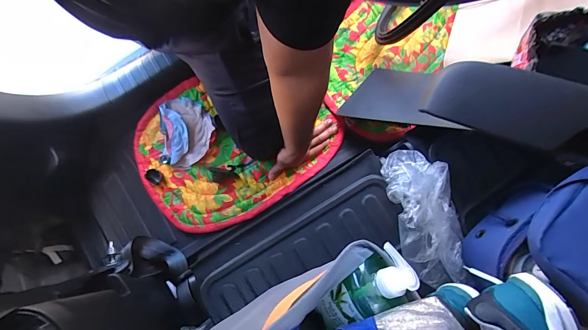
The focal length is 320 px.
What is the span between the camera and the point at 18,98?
22.44 inches

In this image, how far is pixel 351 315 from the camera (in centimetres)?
41.9

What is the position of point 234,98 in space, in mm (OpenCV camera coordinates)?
(-112, -126, 599)

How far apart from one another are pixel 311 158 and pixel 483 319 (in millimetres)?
472

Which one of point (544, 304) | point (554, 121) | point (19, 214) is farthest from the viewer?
point (19, 214)

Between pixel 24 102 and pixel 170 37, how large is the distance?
0.290 meters

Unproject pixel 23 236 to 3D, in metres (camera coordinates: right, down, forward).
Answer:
(-0.588, 0.155, 0.690)

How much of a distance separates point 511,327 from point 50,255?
880mm

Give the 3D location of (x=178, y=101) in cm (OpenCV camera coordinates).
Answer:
(-28.5, -15.6, 78.0)

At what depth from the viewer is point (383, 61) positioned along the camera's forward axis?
2.692 feet

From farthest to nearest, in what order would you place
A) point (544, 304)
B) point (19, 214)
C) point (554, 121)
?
point (19, 214) > point (554, 121) > point (544, 304)

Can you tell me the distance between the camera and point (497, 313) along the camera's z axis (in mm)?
412

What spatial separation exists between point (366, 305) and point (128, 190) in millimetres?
624

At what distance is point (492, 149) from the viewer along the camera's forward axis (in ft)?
2.088

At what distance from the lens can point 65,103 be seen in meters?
0.654

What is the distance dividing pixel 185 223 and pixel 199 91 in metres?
0.326

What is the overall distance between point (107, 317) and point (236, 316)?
0.689 feet

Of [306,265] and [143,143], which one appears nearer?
[306,265]

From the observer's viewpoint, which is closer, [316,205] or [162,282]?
[316,205]

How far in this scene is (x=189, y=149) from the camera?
761 millimetres

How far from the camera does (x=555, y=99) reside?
1.773 ft

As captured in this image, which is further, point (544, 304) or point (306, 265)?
point (306, 265)

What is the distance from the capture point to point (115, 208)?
75.8 centimetres
